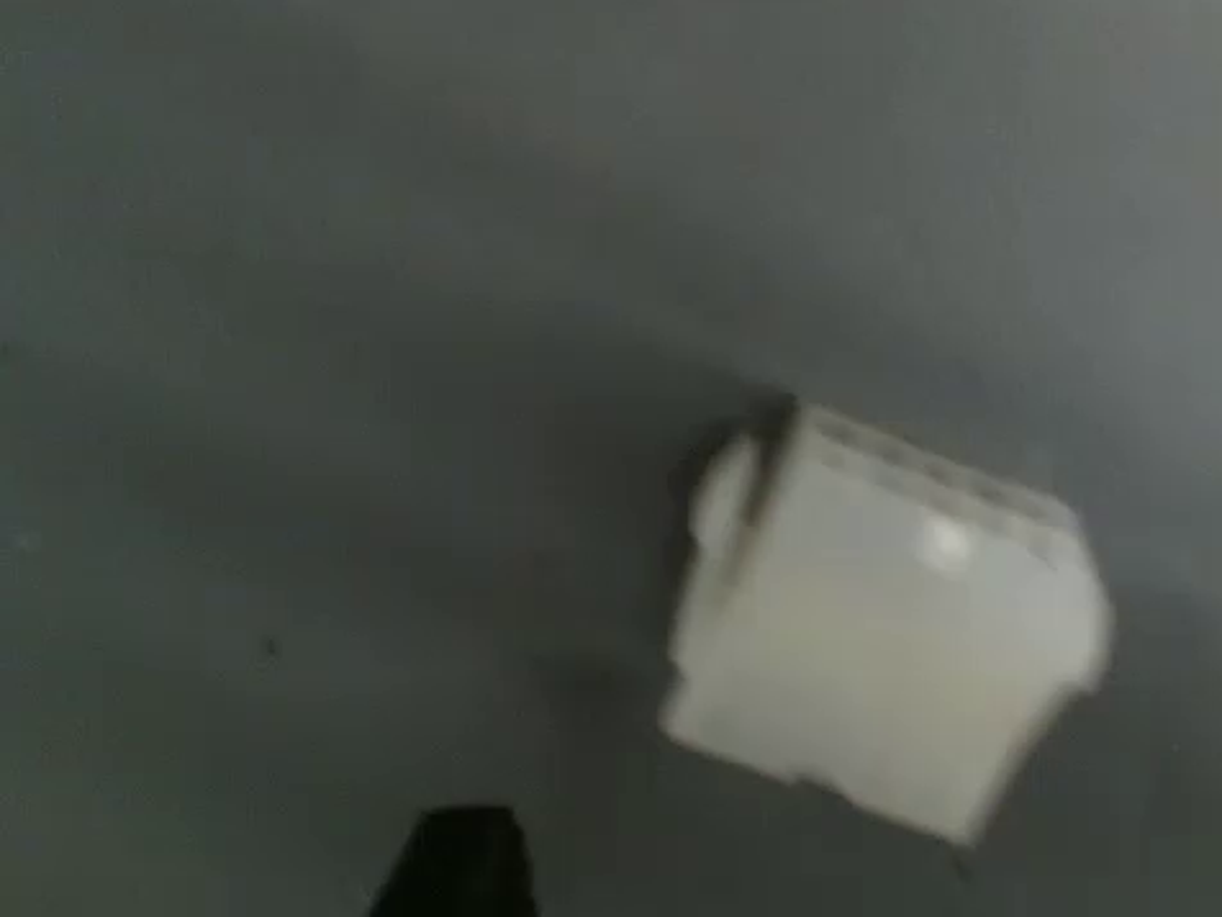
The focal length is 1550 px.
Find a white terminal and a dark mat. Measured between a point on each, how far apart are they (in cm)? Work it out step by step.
White terminal: pixel (886, 651), depth: about 11.5 cm
Dark mat: pixel (1028, 73), depth: about 10.9 cm
Offset across the image: about 4.3 cm
Depth offset = 11.5 - 10.9 = 0.6 cm
Straight-line distance = sqrt(offset across the image^2 + depth offset^2) = sqrt(4.3^2 + 0.6^2) = 4.3 cm
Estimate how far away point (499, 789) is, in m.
0.132
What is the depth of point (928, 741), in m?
0.118
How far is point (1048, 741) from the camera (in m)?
0.131
